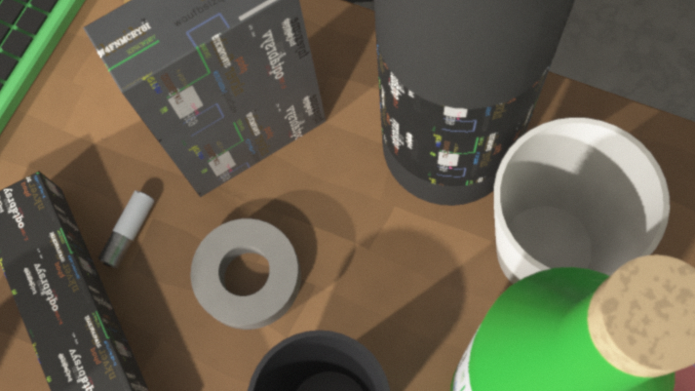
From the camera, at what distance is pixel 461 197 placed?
52.9cm

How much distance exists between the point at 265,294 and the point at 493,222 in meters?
0.15

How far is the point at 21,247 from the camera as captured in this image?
0.51 metres

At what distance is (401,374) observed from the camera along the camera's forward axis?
0.51 metres

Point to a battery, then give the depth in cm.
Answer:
(126, 229), 53.9 cm

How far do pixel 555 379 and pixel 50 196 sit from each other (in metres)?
0.35

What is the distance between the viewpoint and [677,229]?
0.53 meters

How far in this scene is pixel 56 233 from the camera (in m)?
0.51

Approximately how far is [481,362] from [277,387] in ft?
0.59

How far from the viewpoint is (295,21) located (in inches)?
17.12

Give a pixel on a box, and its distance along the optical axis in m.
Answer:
[70, 319], 0.498 m

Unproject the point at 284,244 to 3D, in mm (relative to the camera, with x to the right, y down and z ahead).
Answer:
(-39, 30, 524)

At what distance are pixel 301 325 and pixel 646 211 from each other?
8.46 inches

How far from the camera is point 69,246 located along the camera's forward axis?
0.51 m

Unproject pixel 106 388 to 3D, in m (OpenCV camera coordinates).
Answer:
(-0.138, 0.111, 0.484)

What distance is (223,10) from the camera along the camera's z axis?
409 mm
